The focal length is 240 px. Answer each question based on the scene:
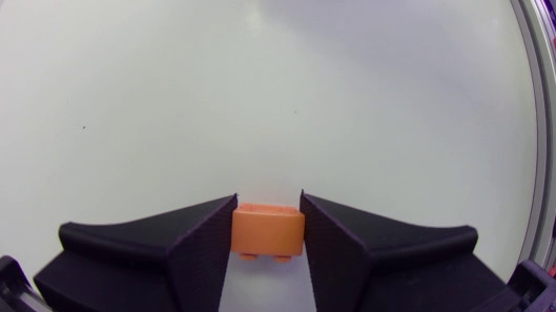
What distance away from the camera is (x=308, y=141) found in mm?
134

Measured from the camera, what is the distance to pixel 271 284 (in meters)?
0.131

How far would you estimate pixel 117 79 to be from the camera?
0.430 ft

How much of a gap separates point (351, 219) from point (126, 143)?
13.6 cm

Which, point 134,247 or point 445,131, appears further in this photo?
point 445,131

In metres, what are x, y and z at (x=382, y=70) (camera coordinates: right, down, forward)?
(0.067, -0.053, 0.136)

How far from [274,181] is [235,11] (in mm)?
112

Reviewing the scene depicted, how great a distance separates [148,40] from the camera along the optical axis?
13.2 centimetres

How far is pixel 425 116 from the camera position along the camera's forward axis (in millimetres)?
136

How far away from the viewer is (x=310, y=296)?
5.17 inches

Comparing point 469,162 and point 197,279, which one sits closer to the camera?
point 197,279

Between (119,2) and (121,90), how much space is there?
0.084m

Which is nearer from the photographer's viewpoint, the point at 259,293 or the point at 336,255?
the point at 336,255

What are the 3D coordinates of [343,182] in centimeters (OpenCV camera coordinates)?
(3.7, 1.5, 13.4)

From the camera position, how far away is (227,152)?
13.2cm

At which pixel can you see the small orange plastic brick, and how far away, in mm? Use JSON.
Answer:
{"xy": [267, 230], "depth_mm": 99}

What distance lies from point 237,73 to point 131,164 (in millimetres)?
88

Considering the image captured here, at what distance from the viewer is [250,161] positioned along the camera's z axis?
13.3 cm
